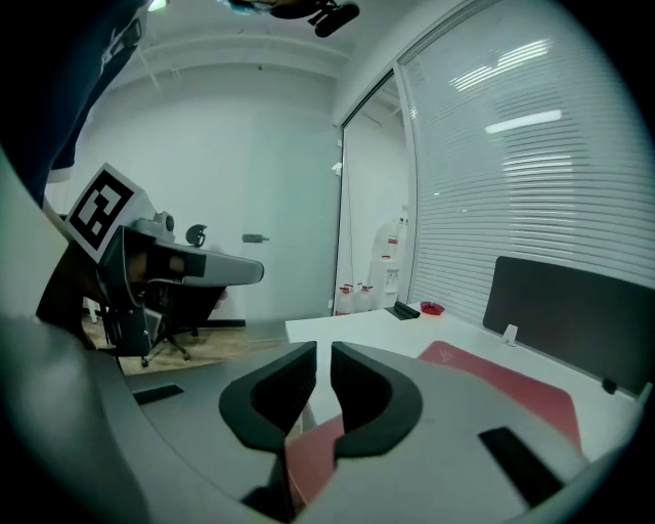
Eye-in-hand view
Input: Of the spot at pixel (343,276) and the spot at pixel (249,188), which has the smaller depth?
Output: spot at pixel (249,188)
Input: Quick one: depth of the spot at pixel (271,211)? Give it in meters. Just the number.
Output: 1.32
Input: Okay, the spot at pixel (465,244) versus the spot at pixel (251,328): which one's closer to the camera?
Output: spot at pixel (465,244)
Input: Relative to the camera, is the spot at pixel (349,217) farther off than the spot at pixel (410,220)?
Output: Yes.
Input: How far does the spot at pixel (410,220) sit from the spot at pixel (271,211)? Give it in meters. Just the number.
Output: 1.13
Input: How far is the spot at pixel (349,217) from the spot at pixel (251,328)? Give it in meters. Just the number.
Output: 1.67
